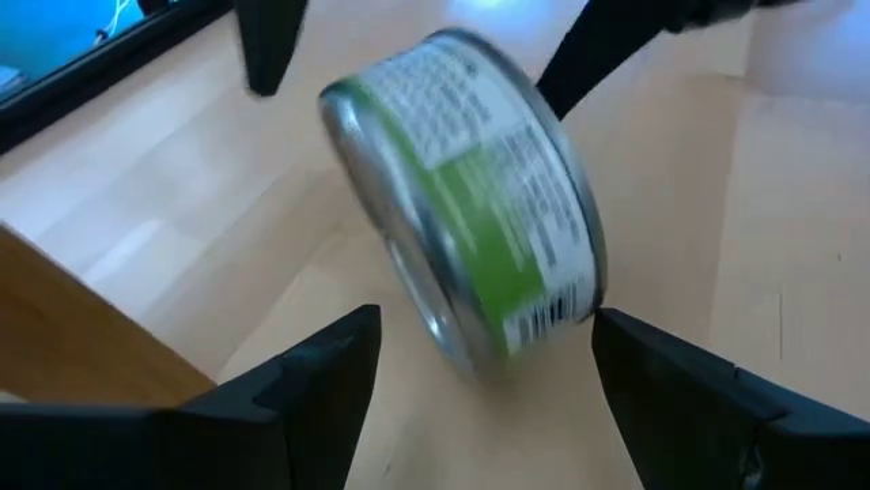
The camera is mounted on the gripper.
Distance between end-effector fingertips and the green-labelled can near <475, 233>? 36 mm
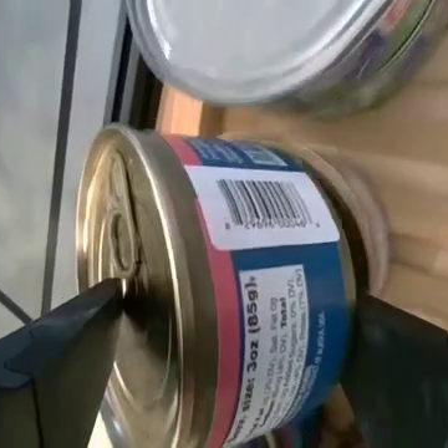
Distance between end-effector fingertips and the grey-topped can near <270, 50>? 65 mm
